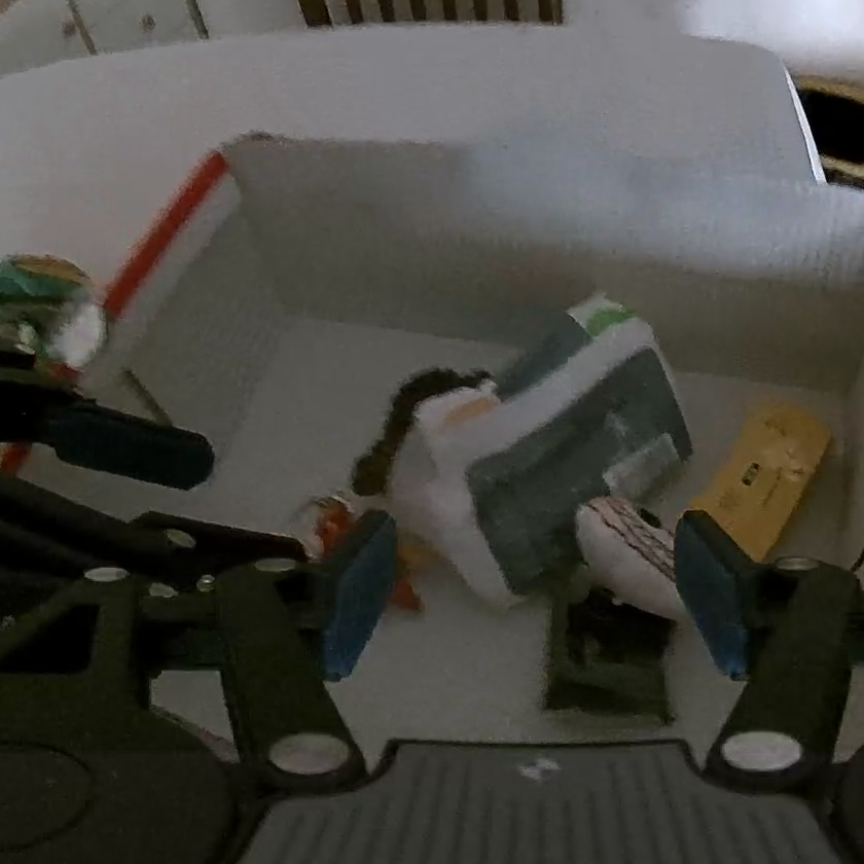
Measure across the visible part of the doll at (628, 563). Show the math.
True size ~ 3.6 cm
Edges: (617, 496), (637, 609)
Apparent size = sqrt((637 - 617)**2 + (609 - 496)**2) = 115 px
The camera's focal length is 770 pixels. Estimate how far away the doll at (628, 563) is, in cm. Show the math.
Distance = focal length * true size / apparent size = 770 * 3.6 / 115 = 24.1 cm
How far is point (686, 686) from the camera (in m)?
0.241
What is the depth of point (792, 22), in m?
1.176
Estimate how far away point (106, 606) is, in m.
0.076
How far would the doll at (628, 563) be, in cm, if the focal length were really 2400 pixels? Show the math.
Distance = focal length * true size / apparent size = 2400 * 3.6 / 115 = 75.1 cm
